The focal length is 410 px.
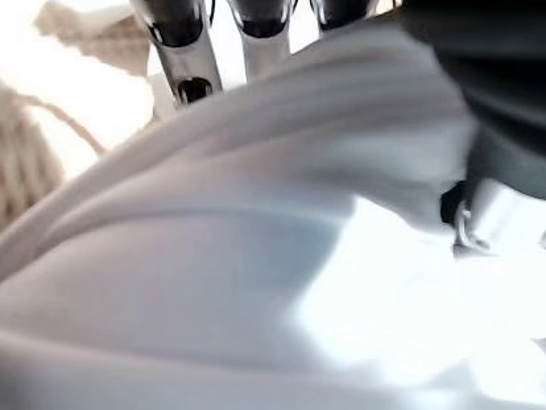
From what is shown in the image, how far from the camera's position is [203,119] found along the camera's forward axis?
8.4cm

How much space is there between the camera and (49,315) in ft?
0.20

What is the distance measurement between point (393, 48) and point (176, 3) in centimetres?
4.8

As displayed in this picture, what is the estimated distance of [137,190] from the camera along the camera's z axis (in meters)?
0.08

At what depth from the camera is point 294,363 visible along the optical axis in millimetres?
66

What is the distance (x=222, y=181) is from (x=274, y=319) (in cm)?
2.7

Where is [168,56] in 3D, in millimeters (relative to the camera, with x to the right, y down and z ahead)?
(-28, -39, 114)

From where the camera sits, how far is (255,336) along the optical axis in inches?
2.63

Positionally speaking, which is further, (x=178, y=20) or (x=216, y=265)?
(x=178, y=20)

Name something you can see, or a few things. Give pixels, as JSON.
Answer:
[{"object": "white garment", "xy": [284, 328]}]

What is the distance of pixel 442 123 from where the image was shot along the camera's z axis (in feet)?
0.26

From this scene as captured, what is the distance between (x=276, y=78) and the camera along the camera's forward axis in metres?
0.09

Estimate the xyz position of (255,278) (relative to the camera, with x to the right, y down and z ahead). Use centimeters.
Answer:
(-0.3, 1.3, 7.2)

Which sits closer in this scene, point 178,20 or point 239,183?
point 239,183

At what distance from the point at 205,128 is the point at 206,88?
0.04m

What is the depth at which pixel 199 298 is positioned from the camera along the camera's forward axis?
0.228 ft
